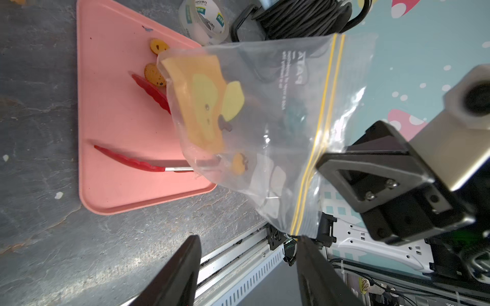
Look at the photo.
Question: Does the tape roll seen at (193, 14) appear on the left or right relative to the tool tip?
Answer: It's left for the tape roll seen at (193, 14).

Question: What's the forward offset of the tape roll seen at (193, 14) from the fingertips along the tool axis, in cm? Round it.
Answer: The tape roll seen at (193, 14) is 36 cm ahead.

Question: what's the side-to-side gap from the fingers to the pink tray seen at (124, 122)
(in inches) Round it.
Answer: My estimate is 8 in to the left.

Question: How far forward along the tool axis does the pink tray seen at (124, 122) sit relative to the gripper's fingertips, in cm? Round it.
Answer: Still 19 cm.

